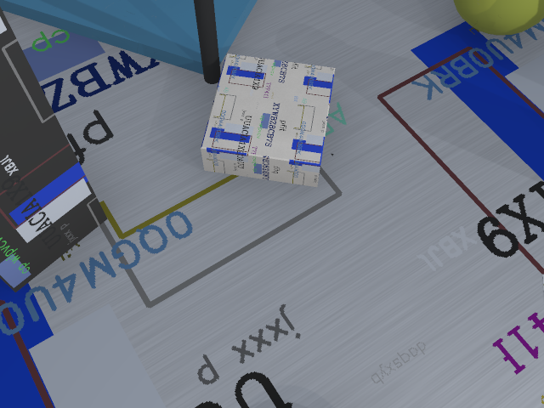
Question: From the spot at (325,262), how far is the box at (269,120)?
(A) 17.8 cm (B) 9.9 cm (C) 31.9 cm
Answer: B

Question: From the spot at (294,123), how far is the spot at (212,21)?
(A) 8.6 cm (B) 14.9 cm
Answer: A

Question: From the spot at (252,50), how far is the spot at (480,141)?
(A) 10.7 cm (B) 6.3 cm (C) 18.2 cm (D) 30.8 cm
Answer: C

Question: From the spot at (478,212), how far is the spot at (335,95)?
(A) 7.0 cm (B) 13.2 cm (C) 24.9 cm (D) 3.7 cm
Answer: B

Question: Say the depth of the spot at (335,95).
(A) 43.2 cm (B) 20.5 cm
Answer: A

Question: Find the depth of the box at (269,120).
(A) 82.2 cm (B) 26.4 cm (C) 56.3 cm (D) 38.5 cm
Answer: D

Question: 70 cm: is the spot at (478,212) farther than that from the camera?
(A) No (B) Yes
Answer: A

